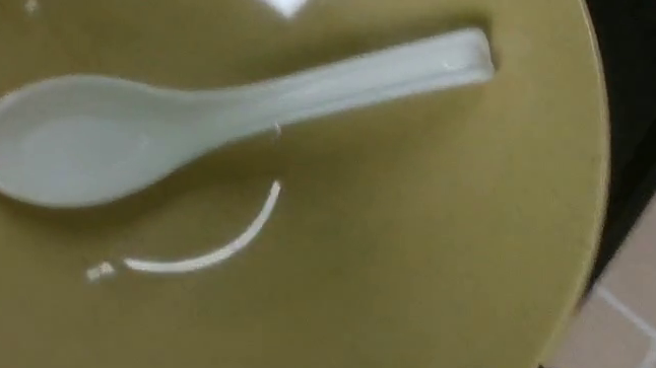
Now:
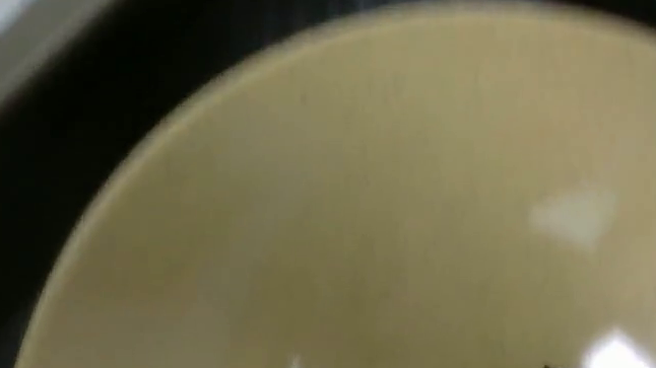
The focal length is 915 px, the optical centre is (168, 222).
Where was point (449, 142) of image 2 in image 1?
out of view
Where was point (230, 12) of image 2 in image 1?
out of view
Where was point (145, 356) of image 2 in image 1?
out of view
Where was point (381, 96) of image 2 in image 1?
out of view
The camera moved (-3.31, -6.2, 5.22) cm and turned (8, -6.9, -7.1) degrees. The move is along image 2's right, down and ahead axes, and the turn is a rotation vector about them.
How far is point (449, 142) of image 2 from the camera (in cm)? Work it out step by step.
Same point in image 1: out of view, so can't triangulate
Depth by eye ≈ 24.6 cm
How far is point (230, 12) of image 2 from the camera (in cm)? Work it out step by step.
Same point in image 1: out of view, so can't triangulate
Depth by eye ≈ 32.0 cm
